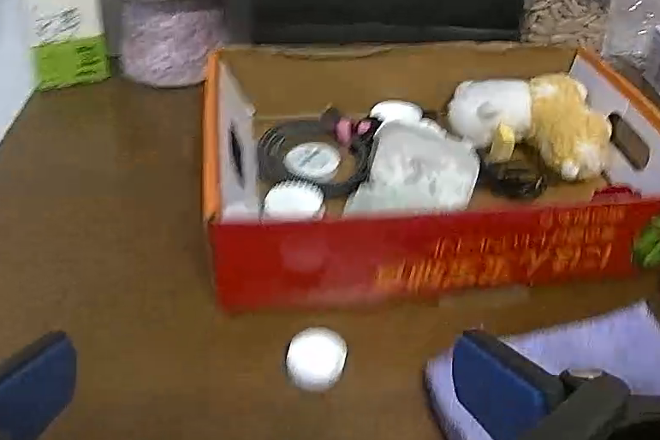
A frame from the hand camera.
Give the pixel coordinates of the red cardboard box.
<460, 255>
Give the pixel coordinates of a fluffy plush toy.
<538, 118>
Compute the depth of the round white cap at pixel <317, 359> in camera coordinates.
roughly 12.5 inches
